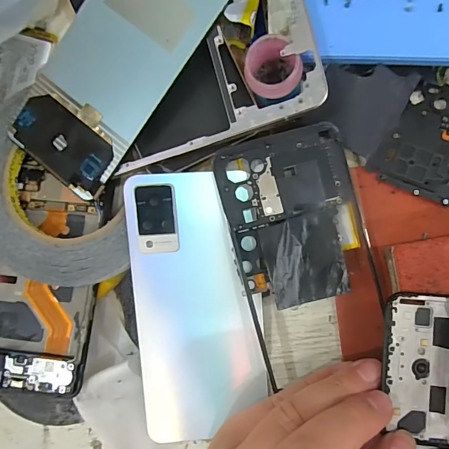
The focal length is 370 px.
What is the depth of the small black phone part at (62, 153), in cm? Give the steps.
Edge pixels: (18, 113), (104, 183)
Real size ≈ 6.3 cm
Size in the image = √((104 - 18)² + (183 - 113)²) = 111 px
Distance from the camera = focal length × real size / size in the image = 370 × 6.3 / 111 = 21.0 cm
